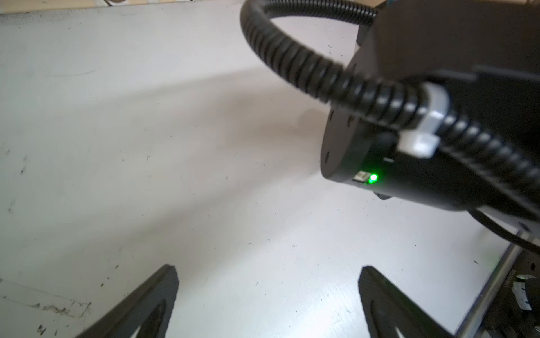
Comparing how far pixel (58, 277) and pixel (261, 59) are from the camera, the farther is pixel (58, 277).
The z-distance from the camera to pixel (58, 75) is 271mm.
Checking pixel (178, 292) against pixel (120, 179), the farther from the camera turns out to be pixel (120, 179).
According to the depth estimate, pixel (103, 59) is 298mm from the camera.
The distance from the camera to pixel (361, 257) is 260mm.
